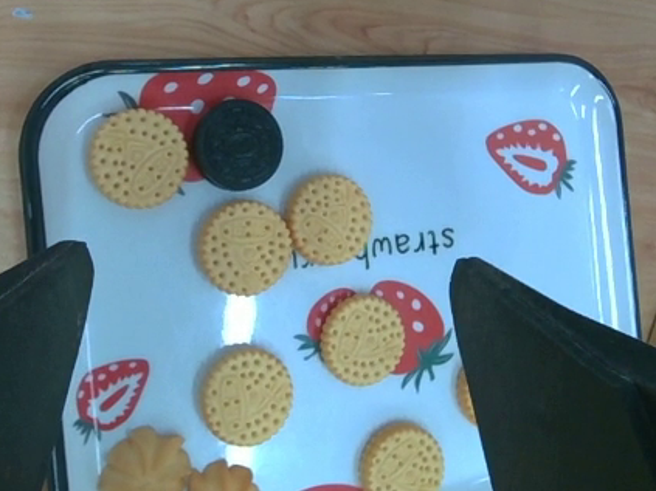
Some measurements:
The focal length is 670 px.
If you had to point to where the golden cookie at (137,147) isn't, would you point right or left of centre?
(A) right
(B) left
(A)
Hooking the golden cookie and towing it leftward across the picture would take it which way, toward the centre or away from the centre?
(A) toward the centre
(B) away from the centre
(B)
